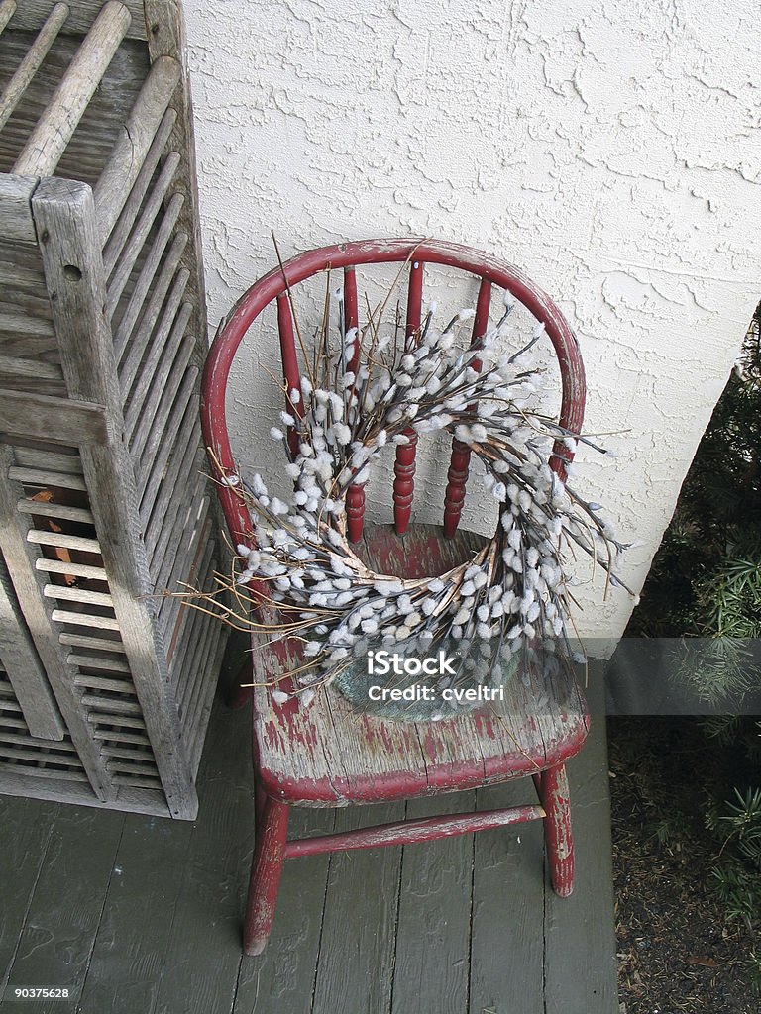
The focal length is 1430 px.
The chair seat at x=394, y=747 is approximately thirty-two centimetres in width.
The z-distance from the camera to the wooden slat at x=109, y=463 is one hundred twenty-six centimetres.
The pussy willow wreath at x=346, y=453 is roughly thirty-nine centimetres across.
The straight-line distance between the curved chair top rail at x=360, y=259 and the pussy willow wreath at x=346, y=453 is nineteen centimetres.
